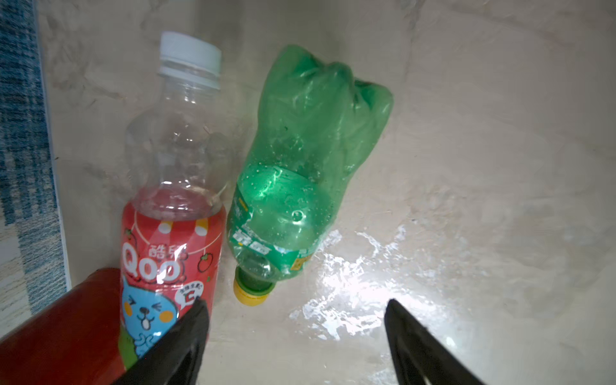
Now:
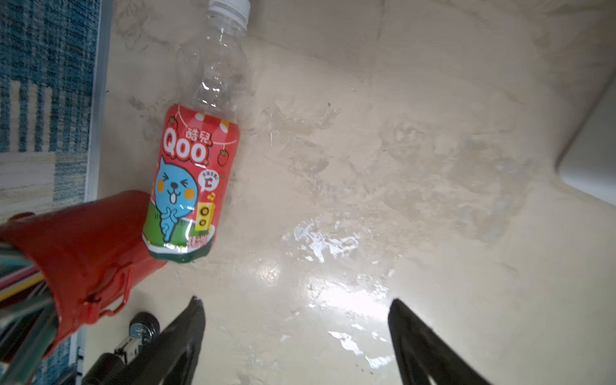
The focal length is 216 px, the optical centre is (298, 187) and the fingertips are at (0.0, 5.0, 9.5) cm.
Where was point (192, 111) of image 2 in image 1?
[153, 220]
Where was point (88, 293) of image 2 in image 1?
out of view
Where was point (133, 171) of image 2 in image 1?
[106, 248]
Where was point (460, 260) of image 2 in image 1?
[507, 340]
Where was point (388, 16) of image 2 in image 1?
[421, 45]
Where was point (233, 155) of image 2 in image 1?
[218, 250]
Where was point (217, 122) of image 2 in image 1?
[191, 227]
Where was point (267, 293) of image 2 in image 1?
[275, 371]
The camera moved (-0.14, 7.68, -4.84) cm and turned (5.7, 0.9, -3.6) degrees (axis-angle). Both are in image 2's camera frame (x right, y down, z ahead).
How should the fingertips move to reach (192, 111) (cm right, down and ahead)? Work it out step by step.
In image 1: (153, 220)
Lens distortion: small
Without the rotation = (153, 220) rotated by (-5.7, -0.9, 3.6) degrees = (143, 233)
Parallax in y = 233 - 111 = 122 px
Pixels from centre = 233 - 187 = 46 px
Depth = (focal length * move down - pixels from centre * move ahead) / parallax = (216 * 7.68 - 46 * (-4.84)) / 122 = (1658.88 - (-222.64)) / 122 = 1881.52 / 122 = 15.4 cm
Right of the camera ≈ -7.6 cm
Down from the camera ≈ -5.1 cm
From the fingertips = (right, down, depth) - fingertips = (-7.6, -5.1, 15.4) - (0.0, 5.0, 9.5) = (-7.6, -10.1, 5.9) cm
Between the fingers? no
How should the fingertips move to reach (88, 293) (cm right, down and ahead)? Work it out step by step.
In image 1: out of view, so can't triangulate
Estimated depth ≈ 14.8 cm
Right of the camera ≈ -14.5 cm
Down from the camera ≈ 6.9 cm
From the fingertips = (right, down, depth) - fingertips = (-14.5, 6.9, 14.8) - (0.0, 5.0, 9.5) = (-14.5, 1.9, 5.3) cm
Between the fingers? no
